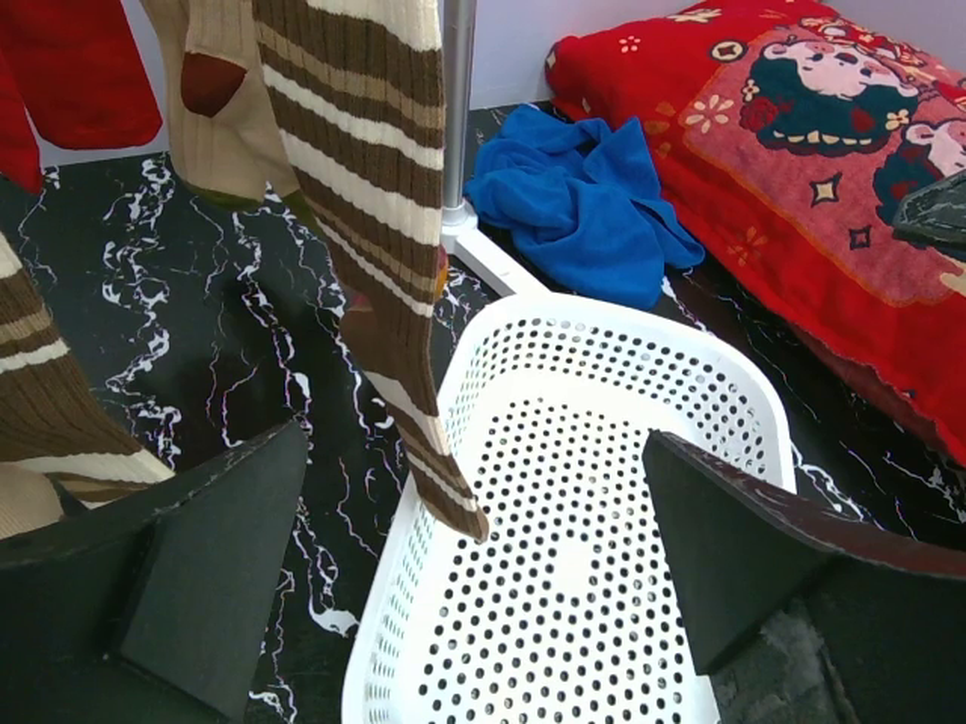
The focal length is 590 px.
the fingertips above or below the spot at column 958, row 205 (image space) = below
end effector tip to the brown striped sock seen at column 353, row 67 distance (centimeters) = 10.7
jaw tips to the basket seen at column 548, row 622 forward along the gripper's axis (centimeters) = 4.3
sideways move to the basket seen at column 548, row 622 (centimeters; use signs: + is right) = 4.4
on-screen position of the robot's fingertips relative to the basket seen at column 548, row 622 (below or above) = above
